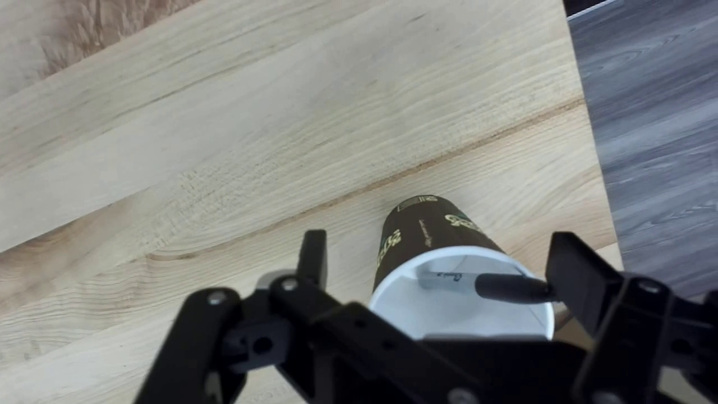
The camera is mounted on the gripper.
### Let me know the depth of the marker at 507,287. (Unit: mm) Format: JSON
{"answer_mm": 192}

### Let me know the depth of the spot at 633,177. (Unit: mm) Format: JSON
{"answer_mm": 1206}

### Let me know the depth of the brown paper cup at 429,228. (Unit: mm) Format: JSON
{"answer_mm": 213}

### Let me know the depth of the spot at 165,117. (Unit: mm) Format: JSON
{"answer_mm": 263}

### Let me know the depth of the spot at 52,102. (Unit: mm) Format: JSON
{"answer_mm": 259}

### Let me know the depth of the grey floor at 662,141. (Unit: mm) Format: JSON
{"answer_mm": 1163}

